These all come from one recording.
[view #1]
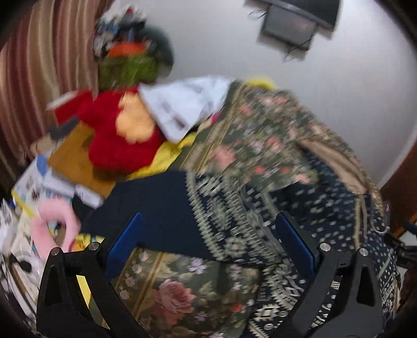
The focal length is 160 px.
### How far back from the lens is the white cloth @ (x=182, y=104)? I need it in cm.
Depth: 44.0 cm.

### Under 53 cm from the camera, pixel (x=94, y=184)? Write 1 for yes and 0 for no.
1

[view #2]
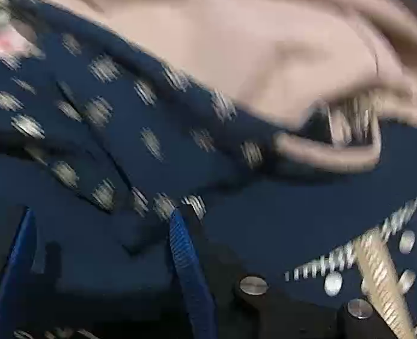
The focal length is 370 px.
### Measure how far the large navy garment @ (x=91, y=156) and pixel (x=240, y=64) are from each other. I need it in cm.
Roughly 7.8 cm.

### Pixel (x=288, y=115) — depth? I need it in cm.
About 15.4 cm.

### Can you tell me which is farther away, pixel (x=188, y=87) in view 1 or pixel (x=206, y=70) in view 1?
That would be pixel (x=206, y=70) in view 1.

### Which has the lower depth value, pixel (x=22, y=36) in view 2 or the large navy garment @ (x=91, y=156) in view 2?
The closer one is the large navy garment @ (x=91, y=156) in view 2.

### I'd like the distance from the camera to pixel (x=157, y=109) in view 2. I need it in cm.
About 15.0 cm.

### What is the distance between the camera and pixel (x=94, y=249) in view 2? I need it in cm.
Roughly 15.3 cm.

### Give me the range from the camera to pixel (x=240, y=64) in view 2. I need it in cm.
Looks like 15.7 cm.

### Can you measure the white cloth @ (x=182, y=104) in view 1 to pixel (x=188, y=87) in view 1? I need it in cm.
I'd say 15.1 cm.

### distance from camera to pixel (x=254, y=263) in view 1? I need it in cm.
Pixel (x=254, y=263) in view 1 sits about 19.7 cm away.

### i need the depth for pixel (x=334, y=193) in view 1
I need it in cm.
Looks like 28.3 cm.

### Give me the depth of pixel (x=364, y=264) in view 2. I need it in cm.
That's 15.7 cm.

